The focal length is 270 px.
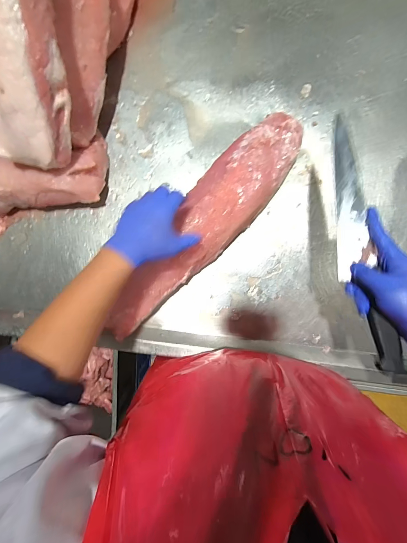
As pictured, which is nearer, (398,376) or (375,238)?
(375,238)

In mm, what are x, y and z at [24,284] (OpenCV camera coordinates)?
(-390, 29, 572)

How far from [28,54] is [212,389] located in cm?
52.1

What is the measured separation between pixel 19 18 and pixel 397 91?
0.635 metres

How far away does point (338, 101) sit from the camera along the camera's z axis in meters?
0.516

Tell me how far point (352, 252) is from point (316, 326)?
0.222 metres

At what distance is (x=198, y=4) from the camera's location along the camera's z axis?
1.755 ft

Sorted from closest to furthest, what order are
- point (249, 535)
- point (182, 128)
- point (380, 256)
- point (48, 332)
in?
point (249, 535) → point (48, 332) → point (380, 256) → point (182, 128)

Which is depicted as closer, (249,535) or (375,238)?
(249,535)

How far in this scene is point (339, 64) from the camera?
20.26 inches

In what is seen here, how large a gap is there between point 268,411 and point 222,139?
492 mm

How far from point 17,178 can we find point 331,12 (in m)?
0.684

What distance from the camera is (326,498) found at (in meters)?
0.199

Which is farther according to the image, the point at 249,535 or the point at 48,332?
the point at 48,332

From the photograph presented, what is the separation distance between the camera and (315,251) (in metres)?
0.538

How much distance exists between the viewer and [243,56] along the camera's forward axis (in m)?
0.531

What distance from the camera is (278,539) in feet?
0.571

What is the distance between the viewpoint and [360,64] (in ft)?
1.673

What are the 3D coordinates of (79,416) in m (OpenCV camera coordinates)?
(-0.149, 0.175, 0.319)

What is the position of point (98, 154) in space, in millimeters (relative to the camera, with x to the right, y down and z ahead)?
(-208, -231, 519)

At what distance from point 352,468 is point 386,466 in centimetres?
3.9

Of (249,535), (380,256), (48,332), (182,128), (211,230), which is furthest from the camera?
(182,128)

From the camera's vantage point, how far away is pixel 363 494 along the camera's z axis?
0.211 metres
